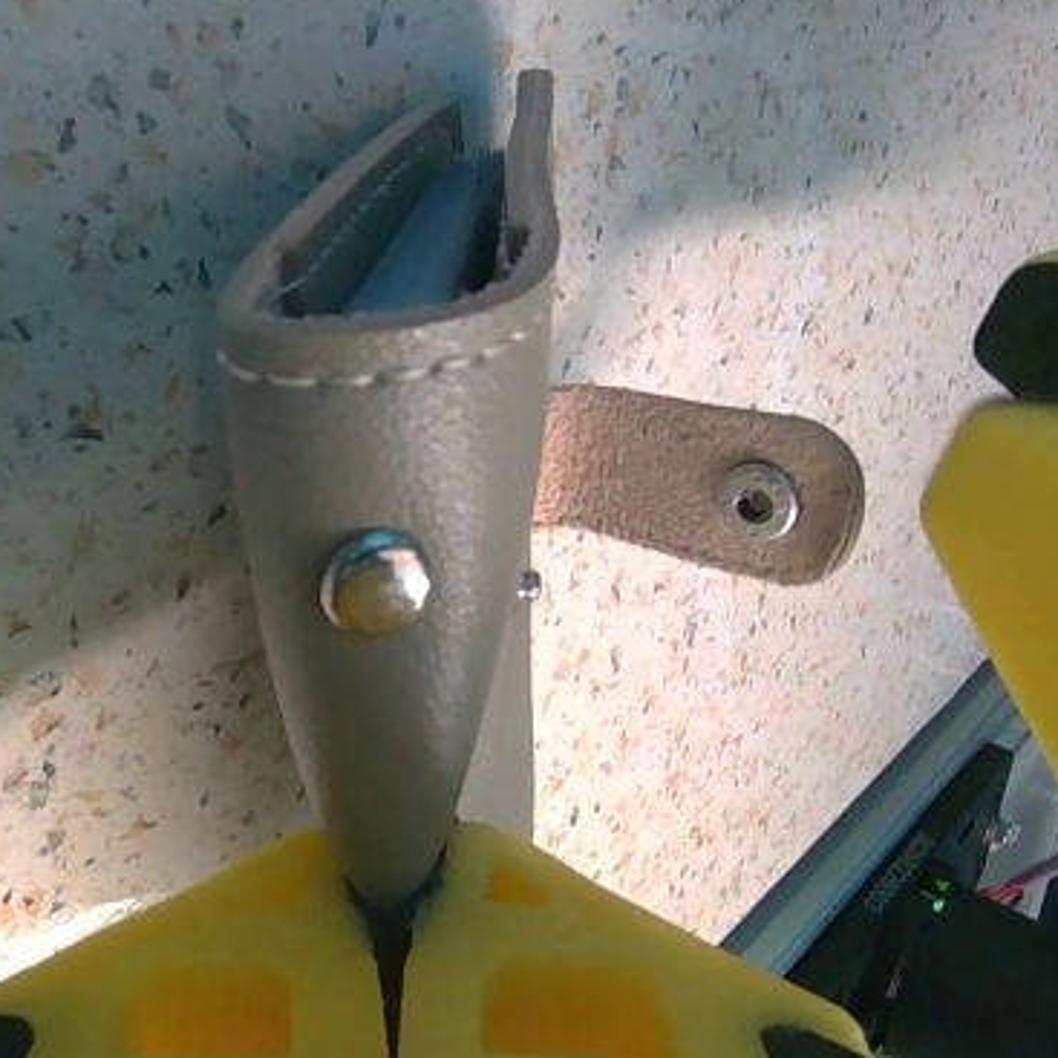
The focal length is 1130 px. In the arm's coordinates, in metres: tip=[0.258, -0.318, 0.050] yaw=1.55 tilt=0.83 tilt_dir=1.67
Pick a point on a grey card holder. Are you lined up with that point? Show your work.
Grey card holder: at (396, 459)
Going straight down, the gripper lands at: (122, 716)
Offset right in the picture ≈ -0.008 m, ignoring height (the point only appears right of the landing spot because of the viewpoint)
Offset up in the picture ≈ 0.044 m
Picture right, in the arm's axes = (cos(yaw), sin(yaw)) = (cos(1.55), sin(1.55)) = (0.021, 1.000)
Picture up, in the arm's axes = (-sin(yaw), cos(yaw)) = (-1.000, 0.021)
Move = offset right × picture right + offset up × picture up = -0.008 × (0.021, 1.000) + 0.044 × (-1.000, 0.021) = (-0.044, -0.007) m
New position = tip + move = (0.258, -0.318) + (-0.044, -0.007) = (0.214, -0.325) m
Length of the move = √((-0.044)² + (-0.007)²) = 0.045 m
Lined up (within 0.02 m)? 0.045 ≥ 0.02, so no
